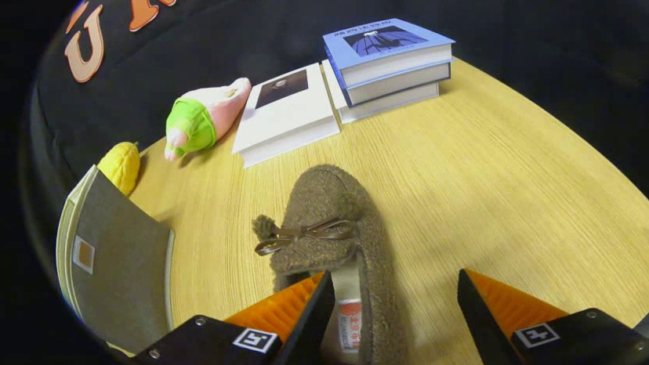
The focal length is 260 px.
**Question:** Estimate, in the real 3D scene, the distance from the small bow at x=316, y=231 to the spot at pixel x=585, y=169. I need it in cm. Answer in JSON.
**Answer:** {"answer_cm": 30.1}

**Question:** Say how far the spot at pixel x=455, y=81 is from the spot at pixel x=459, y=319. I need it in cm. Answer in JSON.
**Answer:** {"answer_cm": 43.1}

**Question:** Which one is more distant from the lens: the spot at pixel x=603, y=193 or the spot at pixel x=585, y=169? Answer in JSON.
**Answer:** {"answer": "spot at pixel x=585, y=169"}

